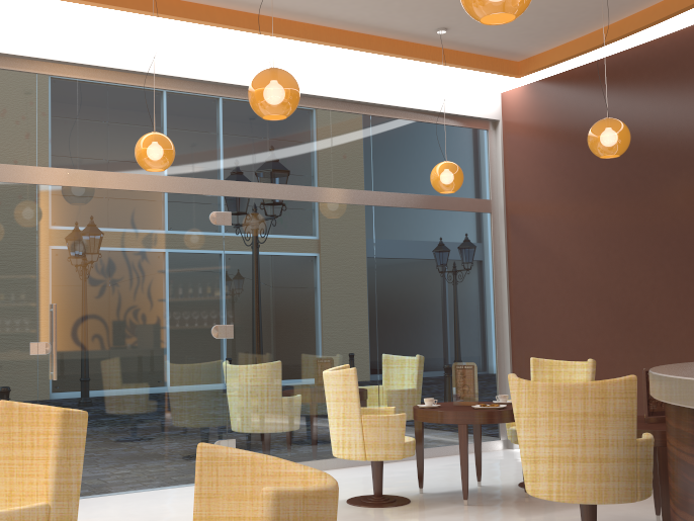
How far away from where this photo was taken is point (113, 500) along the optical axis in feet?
22.7

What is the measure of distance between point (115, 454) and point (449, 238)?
4.07 meters

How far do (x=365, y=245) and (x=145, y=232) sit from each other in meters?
2.27

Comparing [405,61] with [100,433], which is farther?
[405,61]

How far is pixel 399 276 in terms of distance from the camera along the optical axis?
29.3ft

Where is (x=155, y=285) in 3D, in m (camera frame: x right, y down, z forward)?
(-1.62, 0.21, 7.49)

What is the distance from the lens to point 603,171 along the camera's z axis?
8.62m

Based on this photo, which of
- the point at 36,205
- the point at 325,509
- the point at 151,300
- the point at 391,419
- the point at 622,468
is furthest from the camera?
the point at 151,300

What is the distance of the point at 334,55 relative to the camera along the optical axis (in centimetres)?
848

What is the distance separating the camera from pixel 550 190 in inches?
361

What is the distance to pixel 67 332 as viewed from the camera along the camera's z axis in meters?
7.04

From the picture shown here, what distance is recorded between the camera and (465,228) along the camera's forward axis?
9483 mm

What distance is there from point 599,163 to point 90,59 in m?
4.76

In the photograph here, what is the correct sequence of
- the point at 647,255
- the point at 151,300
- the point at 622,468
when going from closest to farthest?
the point at 622,468
the point at 151,300
the point at 647,255

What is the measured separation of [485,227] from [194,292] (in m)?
3.45

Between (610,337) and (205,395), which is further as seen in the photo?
(610,337)

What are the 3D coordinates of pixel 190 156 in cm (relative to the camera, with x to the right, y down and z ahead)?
(-136, -91, 777)

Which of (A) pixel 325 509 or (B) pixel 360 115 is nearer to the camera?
(A) pixel 325 509

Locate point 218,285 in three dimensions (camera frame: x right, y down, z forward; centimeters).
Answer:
(-113, 22, 782)

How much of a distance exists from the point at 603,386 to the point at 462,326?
182 inches

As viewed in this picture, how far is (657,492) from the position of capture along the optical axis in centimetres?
595

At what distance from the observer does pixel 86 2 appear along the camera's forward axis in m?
6.83

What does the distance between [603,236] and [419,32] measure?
2571 millimetres
